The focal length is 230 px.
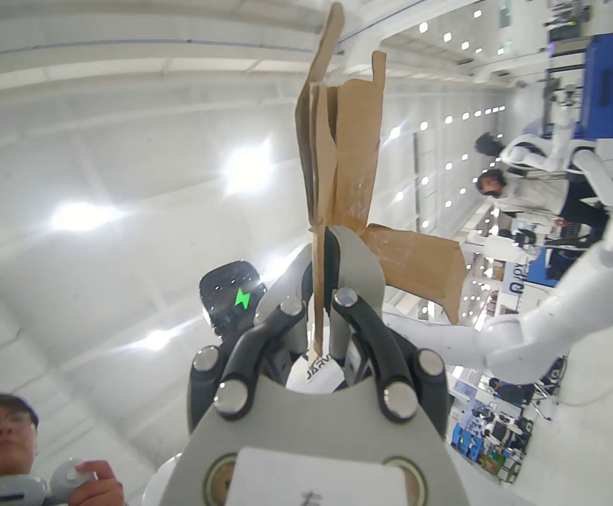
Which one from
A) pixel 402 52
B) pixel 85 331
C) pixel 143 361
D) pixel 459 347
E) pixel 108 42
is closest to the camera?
pixel 459 347

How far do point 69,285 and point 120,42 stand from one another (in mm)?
3564

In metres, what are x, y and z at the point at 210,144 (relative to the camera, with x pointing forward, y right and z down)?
(4.106, -1.865, -1.835)

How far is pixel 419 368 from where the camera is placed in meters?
0.067

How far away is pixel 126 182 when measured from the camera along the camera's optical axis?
3.423 m

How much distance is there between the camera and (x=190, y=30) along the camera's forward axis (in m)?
3.274

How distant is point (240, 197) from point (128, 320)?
2.971 meters

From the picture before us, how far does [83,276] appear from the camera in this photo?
3.271 metres

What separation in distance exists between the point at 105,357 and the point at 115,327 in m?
0.564

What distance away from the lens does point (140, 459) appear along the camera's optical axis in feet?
12.592

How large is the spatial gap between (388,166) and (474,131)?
3314mm

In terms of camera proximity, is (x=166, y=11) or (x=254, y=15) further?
(x=254, y=15)

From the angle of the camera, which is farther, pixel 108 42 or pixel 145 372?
pixel 145 372

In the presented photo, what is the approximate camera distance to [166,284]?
4.074 metres

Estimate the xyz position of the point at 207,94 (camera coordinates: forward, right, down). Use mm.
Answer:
(3902, -1875, -2657)

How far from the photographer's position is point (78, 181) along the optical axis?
9.988 feet

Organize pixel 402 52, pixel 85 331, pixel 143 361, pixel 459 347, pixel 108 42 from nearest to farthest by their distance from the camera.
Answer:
1. pixel 459 347
2. pixel 108 42
3. pixel 85 331
4. pixel 143 361
5. pixel 402 52

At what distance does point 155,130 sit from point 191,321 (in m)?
3.468

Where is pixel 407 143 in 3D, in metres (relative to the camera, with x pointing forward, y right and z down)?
(5.803, 2.384, -2.568)

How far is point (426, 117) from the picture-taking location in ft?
19.373

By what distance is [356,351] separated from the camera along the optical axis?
79 millimetres

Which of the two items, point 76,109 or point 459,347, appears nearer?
point 459,347

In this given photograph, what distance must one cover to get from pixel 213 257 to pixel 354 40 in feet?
17.893
